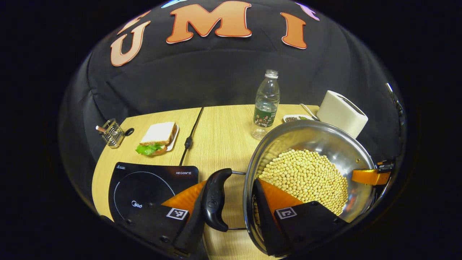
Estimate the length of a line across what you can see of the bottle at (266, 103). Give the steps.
Physical size: about 6.2 cm
Edge pixels: (254, 102), (278, 105)
Size in pixels = sqrt((278 - 254)^2 + (105 - 102)^2) = 24 px
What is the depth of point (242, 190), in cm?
23.2
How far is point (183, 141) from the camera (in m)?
0.352
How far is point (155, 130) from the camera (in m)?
0.329
